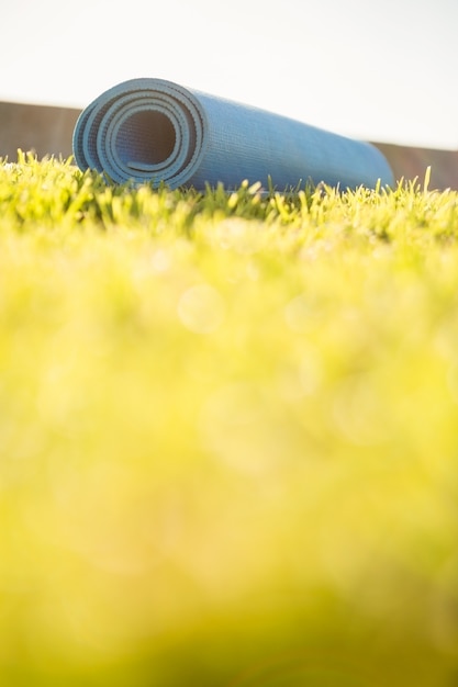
The segment joining the point at (8, 375) and the rolled yoga mat at (212, 142) has a length of 545 mm.
The depth of the rolled yoga mat at (212, 142) is 1017 mm.
Straight-line distance, the point at (303, 502) to the point at (269, 172): 676 mm.
The point at (303, 502) appears at a camera distance of 492 mm.
Comparing how far the point at (110, 485) and the point at (269, 172) are from the camera, the farther is the point at (269, 172).
The camera is separated from the point at (8, 375) by 530 mm.
